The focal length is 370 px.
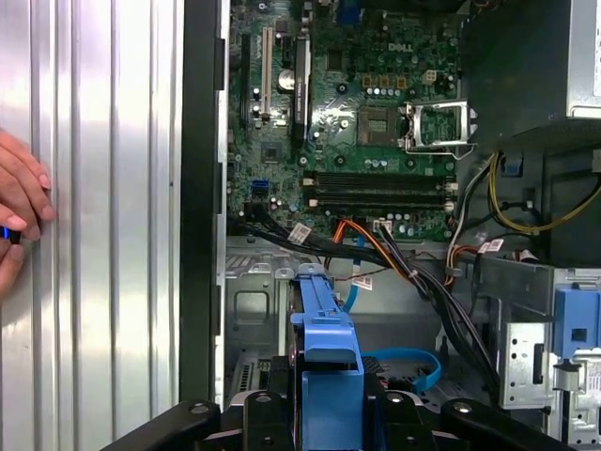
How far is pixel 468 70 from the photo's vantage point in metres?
0.391

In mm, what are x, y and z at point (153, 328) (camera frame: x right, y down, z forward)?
(-155, 106, 398)

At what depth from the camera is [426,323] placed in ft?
1.369

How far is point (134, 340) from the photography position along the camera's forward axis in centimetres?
39.5

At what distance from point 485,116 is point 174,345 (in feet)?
1.298

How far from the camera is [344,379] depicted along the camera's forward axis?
12.7 cm

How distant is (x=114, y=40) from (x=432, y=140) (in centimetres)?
35.1

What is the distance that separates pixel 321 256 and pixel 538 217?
26.0cm

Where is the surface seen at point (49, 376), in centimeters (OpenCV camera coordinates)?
(-26.3, 15.5, 39.0)

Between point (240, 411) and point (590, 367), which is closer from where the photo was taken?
point (240, 411)

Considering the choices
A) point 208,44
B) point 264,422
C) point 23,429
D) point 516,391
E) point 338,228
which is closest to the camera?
point 264,422

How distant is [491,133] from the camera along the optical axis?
34.6 centimetres

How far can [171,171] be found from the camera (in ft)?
1.293

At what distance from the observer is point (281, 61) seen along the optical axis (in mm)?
377

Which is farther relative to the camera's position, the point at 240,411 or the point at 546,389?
the point at 546,389

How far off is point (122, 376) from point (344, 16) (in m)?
0.441

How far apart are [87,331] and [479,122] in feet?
1.495

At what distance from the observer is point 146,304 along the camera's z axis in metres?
0.395

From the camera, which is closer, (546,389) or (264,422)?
(264,422)

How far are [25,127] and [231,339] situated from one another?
0.309 metres

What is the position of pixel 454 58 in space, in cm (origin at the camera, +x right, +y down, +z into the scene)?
(16.6, -18.2, 39.3)

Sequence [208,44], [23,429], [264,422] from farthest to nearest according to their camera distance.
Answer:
[23,429], [208,44], [264,422]

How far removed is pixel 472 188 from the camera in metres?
0.393
